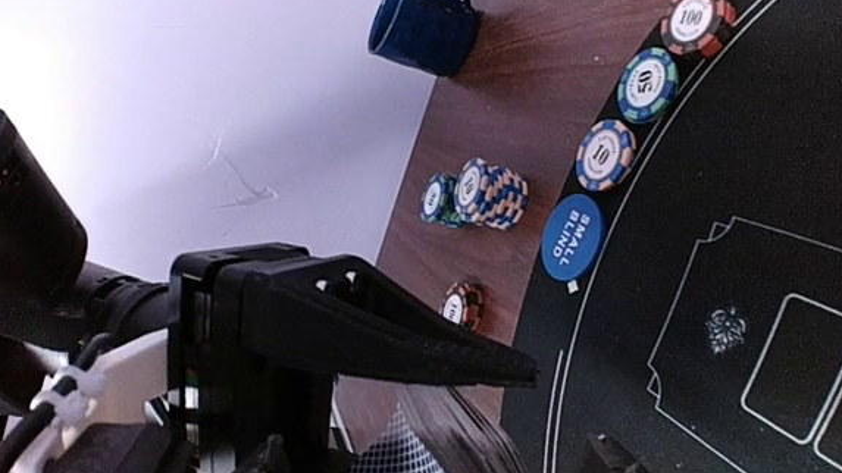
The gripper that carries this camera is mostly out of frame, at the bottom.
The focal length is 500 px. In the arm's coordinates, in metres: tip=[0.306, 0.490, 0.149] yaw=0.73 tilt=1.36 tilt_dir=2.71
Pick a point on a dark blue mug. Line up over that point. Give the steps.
Dark blue mug: at (426, 28)
Where the gripper would land: (753, 454)
Error right in the image ~ -0.120 m
Error up in the image ~ 0.398 m
Image right, in the arm's axes = (cos(yaw), sin(yaw)) = (cos(0.73), sin(0.73)) = (0.745, 0.667)
Image up, in the arm's axes = (-sin(yaw), cos(yaw)) = (-0.667, 0.745)
Move = error right * image right + error up * image up = -0.120 * (0.745, 0.667) + 0.398 * (-0.667, 0.745) = (-0.355, 0.216) m
Goal = tip + move = (0.306, 0.490) + (-0.355, 0.216) = (-0.049, 0.706) m
Length of the move = sqrt((-0.355)**2 + 0.216**2) = 0.416 m
Lined up already (within 0.02 m)? 0.416 >= 0.02, so no
